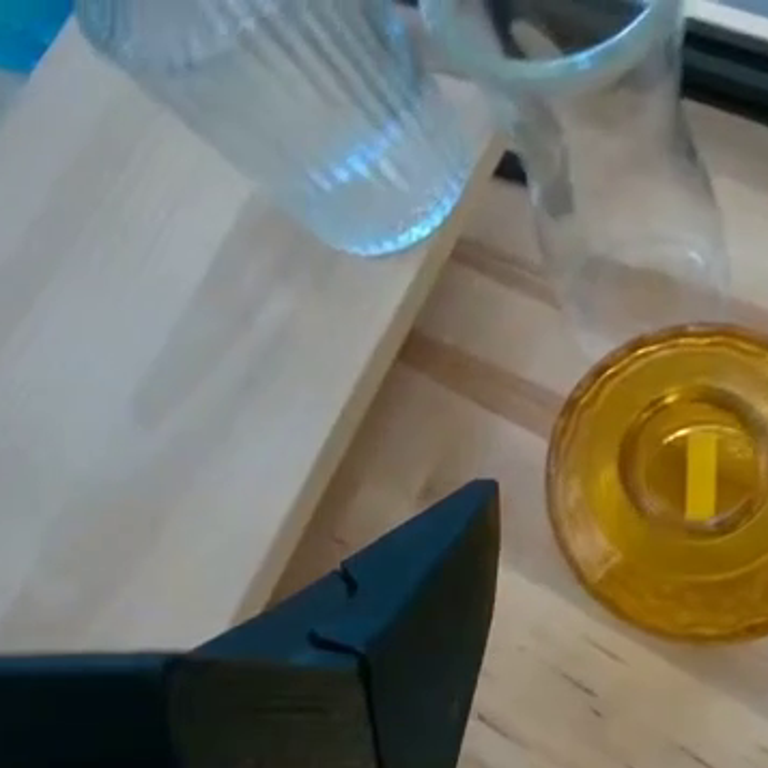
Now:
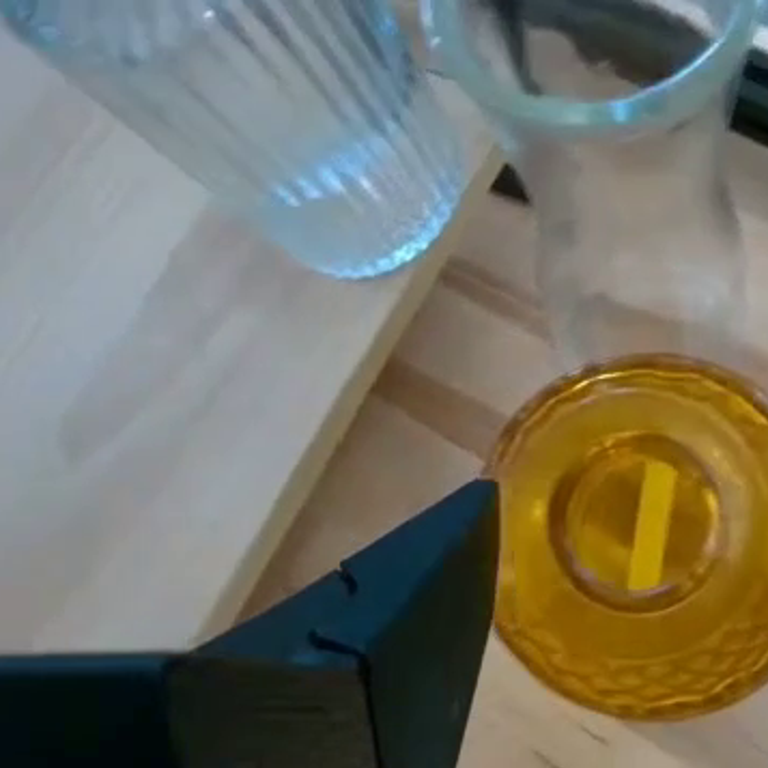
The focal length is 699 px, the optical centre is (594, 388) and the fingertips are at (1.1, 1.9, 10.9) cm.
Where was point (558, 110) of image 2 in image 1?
[534, 67]
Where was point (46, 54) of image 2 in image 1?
[121, 65]
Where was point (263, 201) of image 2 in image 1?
[299, 187]
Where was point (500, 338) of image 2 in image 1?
[511, 307]
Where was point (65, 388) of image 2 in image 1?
[132, 370]
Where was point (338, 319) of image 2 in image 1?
[365, 293]
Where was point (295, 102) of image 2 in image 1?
[324, 97]
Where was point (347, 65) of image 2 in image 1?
[365, 63]
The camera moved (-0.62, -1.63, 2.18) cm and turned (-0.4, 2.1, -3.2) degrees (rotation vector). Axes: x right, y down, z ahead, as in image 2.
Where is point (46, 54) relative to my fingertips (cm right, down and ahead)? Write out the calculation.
Same point in image 1: (121, 65)
Lens distortion: small
Corrected for the turn = (121, 65) rotated by (0.4, -2.1, 3.2) degrees = (101, 23)
Shift in x = 101 - 46 = 55 px
Pixels from centre = 101 - 594 = -493 px
Depth = (focal length * move right - pixels from centre * move ahead) / shift = (699 * (-0.62) - (-493) * 2.18) / 55 = (-433.38 - (-1074.74)) / 55 = 641.36 / 55 = 11.7 cm
Right of the camera ≈ -9.4 cm
Down from the camera ≈ -5.6 cm
Offset = (right, down, depth) - fingertips = (-9.4, -5.6, 11.7) - (1.1, 1.9, 10.9) = (-10.5, -7.5, 0.8) cm
If I closed now, would that point be between the fingertips? no
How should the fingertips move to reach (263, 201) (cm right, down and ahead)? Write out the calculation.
Same point in image 1: (299, 187)
Lens distortion: small
Corrected for the turn = (299, 187) rotated by (0.4, -2.1, 3.2) degrees = (280, 161)
Shift in y = 161 - 201 = -40 px
Pixels from centre = 161 - 388 = -227 px
Depth = (focal length * move down - pixels from centre * move ahead) / shift = (699 * (-1.63) - (-227) * 2.18) / (-40) = (-1139.37 - (-494.86)) / (-40) = -644.51 / (-40) = 16.1 cm
Right of the camera = (x - centre x) * depth / focal length = (263 - 594) * 16.1 / 699 = -7.6 cm
Down from the camera = (y - centre y) * depth / focal length = (201 - 388) * 16.1 / 699 = -4.3 cm
Offset = (right, down, depth) - fingertips = (-7.6, -4.3, 16.1) - (1.1, 1.9, 10.9) = (-8.7, -6.2, 5.2) cm
If I closed now, would that point be between the fingertips? no
